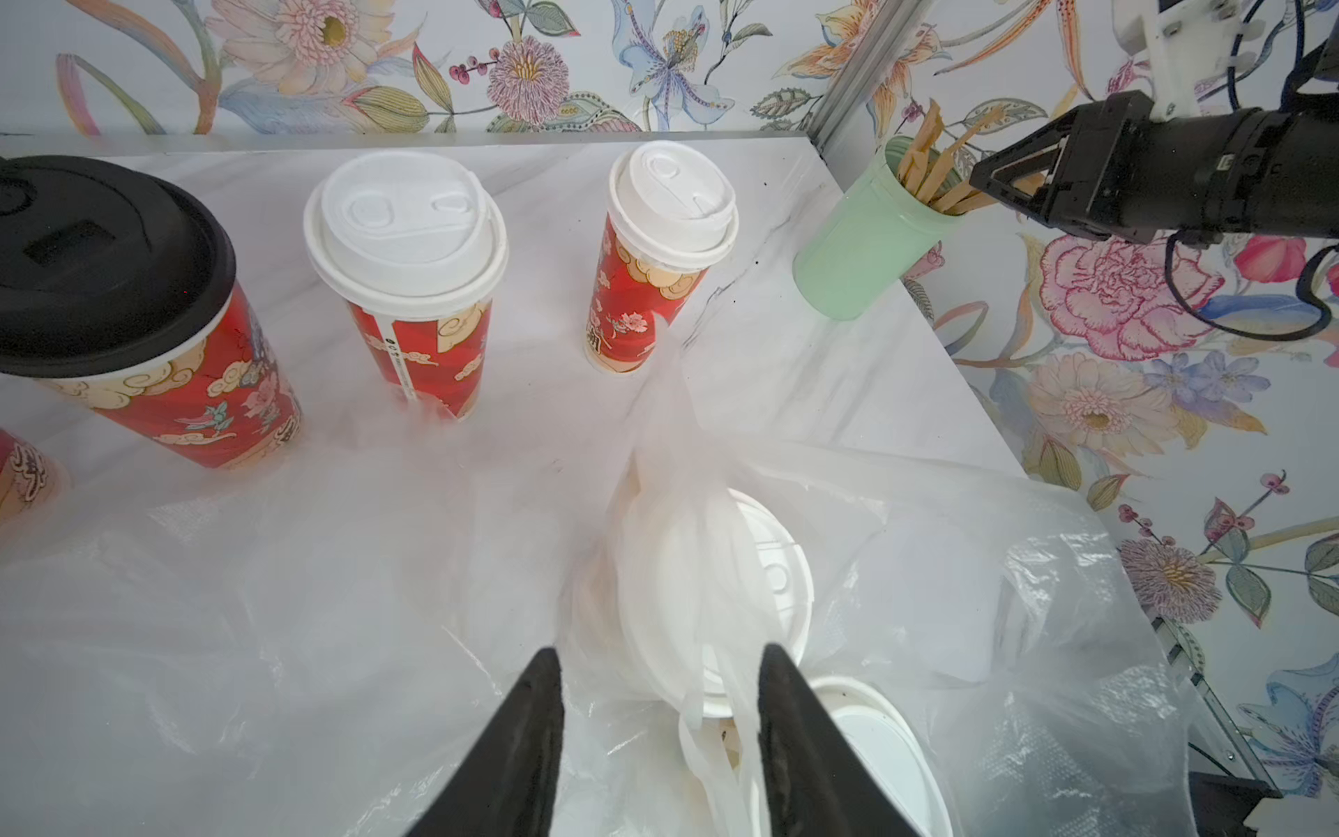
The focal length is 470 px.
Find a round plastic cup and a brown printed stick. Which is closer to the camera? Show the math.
Round plastic cup: at (671, 224), depth ≈ 27.6 cm
Brown printed stick: at (936, 176), depth ≈ 39.5 cm
Compare the depths: 27.6 < 39.5
Closer to the camera: round plastic cup
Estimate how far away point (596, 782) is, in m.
0.305
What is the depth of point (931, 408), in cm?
55.2
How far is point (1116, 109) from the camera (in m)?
0.268
